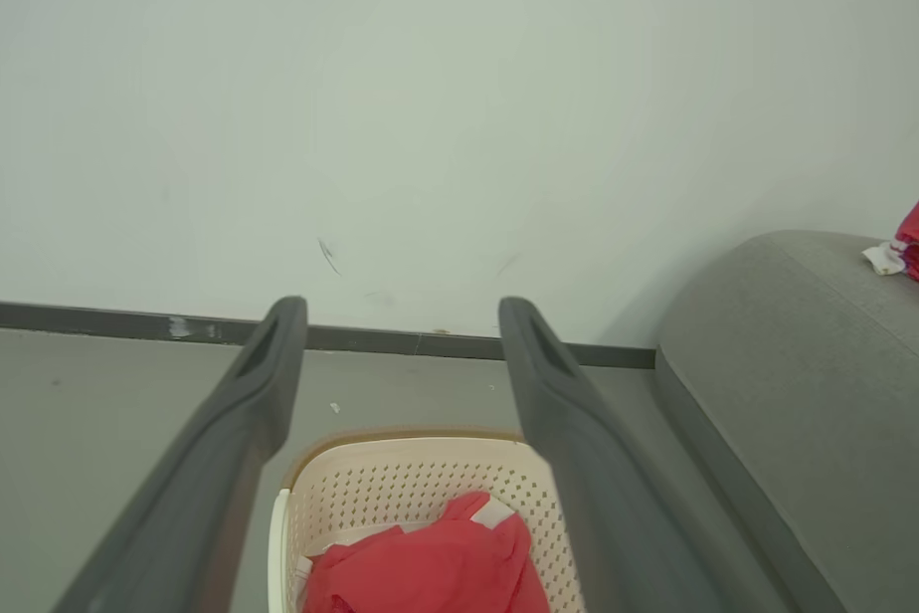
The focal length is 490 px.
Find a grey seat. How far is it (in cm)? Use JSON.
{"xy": [855, 404], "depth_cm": 45.9}
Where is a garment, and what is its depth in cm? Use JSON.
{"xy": [449, 568], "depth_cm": 44.8}
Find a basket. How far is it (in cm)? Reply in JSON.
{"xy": [378, 479], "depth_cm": 48.2}
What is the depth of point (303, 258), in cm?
65.1
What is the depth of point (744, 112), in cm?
59.3
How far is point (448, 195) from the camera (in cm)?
62.0
